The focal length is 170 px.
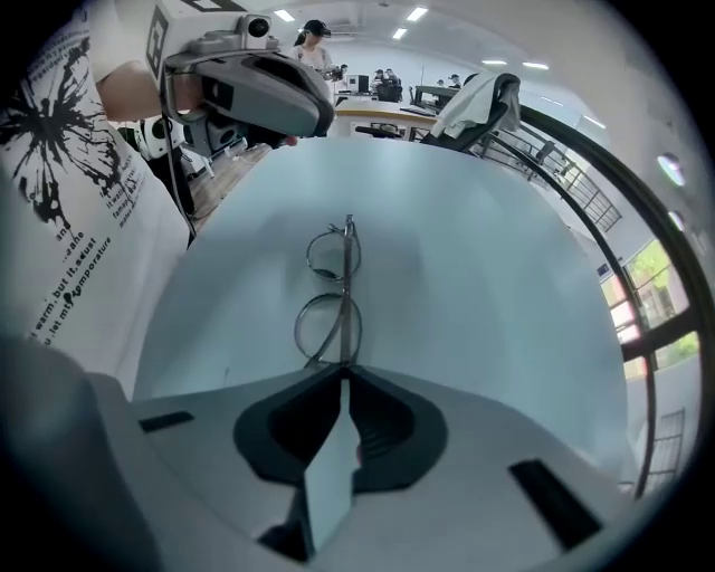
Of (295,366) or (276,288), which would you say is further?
(276,288)

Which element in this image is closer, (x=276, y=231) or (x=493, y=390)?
(x=493, y=390)

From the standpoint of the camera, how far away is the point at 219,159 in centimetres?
235.0

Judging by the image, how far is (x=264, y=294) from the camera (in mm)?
151

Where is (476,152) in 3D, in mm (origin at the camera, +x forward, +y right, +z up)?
(2274, 2418, 2543)

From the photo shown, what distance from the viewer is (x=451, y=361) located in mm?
121

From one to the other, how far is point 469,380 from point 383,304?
100mm

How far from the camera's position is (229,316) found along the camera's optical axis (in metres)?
0.139

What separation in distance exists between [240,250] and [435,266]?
0.221 metres

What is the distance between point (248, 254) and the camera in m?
0.175

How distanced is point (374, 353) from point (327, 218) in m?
0.164

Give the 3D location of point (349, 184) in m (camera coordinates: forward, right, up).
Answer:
(0.243, -0.002, 0.158)

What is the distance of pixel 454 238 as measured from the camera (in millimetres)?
188

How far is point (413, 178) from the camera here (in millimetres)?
262

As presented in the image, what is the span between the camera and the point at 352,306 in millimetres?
144

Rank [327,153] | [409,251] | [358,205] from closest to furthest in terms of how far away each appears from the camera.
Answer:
1. [409,251]
2. [358,205]
3. [327,153]

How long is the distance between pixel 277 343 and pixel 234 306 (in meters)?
0.061
